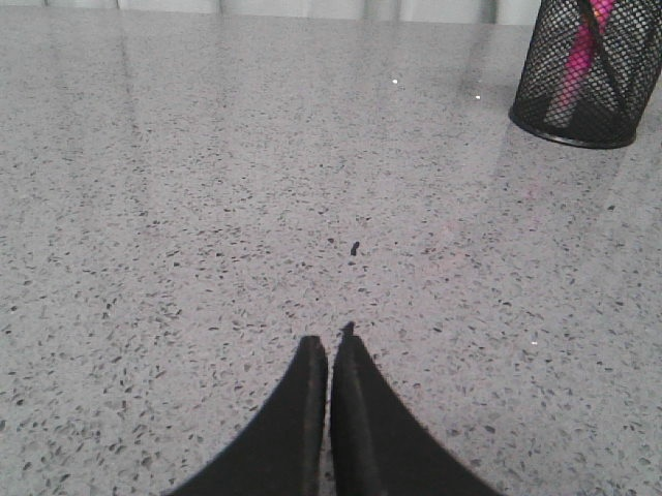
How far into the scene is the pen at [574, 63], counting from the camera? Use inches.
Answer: About 12.1in
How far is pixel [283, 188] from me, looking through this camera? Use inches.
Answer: About 10.1in
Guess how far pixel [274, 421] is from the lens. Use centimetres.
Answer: About 7.5cm
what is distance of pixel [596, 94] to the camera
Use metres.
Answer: About 0.307m
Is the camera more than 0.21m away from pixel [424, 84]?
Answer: Yes
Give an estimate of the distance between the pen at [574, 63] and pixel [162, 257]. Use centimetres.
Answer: About 26.1cm
